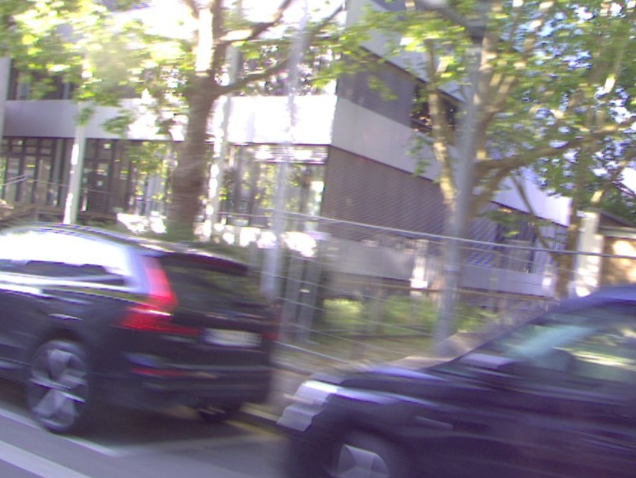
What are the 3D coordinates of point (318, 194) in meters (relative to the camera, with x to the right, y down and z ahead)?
(0.11, -1.60, 28.68)

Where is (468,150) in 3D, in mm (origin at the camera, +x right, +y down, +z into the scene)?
(2062, -1162, 10211)

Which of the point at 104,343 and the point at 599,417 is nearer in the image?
the point at 599,417

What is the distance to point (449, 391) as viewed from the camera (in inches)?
165

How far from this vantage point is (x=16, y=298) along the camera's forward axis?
22.7 feet

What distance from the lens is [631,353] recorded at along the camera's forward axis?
3.78 metres

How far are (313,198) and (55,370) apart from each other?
22.5 meters

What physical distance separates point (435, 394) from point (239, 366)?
284 cm

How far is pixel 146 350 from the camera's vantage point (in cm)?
604

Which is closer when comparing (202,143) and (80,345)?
(80,345)

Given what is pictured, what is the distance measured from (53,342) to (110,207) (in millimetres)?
28936

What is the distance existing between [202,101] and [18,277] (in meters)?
6.55

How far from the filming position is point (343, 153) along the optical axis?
1098 inches

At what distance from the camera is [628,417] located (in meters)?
3.67

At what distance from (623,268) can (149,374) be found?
19.6 m

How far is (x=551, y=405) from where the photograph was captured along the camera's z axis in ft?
12.7

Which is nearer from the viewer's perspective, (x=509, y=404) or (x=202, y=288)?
(x=509, y=404)

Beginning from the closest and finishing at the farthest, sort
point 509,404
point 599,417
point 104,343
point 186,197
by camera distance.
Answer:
point 599,417 → point 509,404 → point 104,343 → point 186,197

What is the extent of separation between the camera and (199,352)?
635 cm

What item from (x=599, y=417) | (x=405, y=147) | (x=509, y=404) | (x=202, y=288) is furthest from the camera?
(x=405, y=147)

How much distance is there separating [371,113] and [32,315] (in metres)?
23.3

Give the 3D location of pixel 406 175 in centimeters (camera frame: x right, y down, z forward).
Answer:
(369, -251, 3117)

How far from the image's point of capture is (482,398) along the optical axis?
4.10 m
